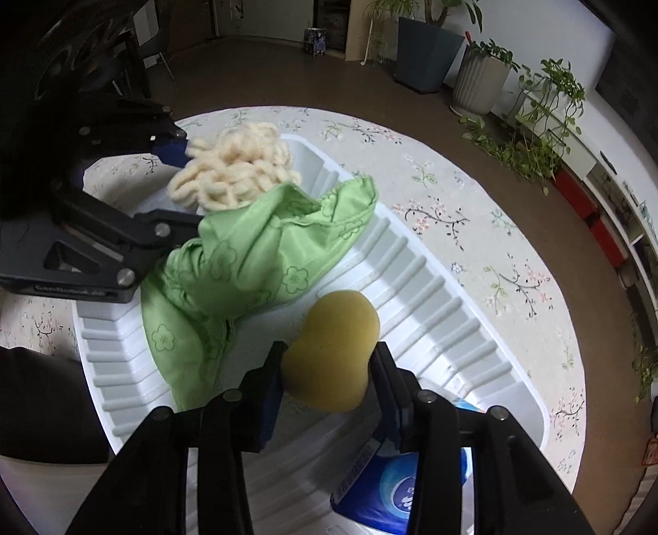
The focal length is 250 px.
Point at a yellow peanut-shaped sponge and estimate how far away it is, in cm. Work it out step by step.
Pixel: (325, 366)
Opposite edges: (296, 340), (369, 358)
Apparent span = sqrt((369 - 296)^2 + (358 - 340)^2) = 75 px
True span ≈ 3.1 cm
Distance from the camera = focal length * true span / apparent span = 250 * 3.1 / 75 = 10.3 cm
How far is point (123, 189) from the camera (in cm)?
17.3
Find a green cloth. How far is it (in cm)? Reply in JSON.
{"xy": [259, 255], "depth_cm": 9.8}
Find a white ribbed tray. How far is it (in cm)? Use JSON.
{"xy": [437, 335], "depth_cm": 13.2}
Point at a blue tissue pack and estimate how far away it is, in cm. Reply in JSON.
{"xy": [375, 494], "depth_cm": 7.9}
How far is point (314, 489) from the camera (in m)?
0.099
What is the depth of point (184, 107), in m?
1.118
